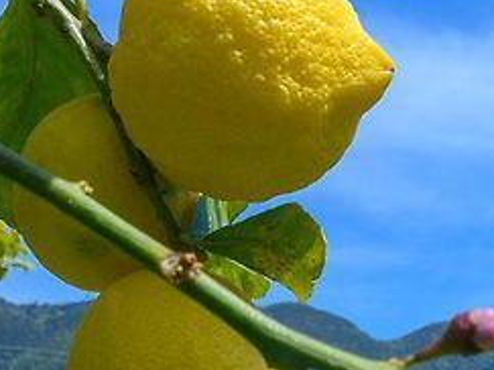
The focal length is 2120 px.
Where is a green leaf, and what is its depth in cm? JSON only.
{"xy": [9, 94], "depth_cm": 77.9}
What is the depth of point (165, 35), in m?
0.623
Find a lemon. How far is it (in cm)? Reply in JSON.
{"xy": [242, 68], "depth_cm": 61.9}
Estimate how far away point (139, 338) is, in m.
0.625
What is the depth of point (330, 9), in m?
0.639
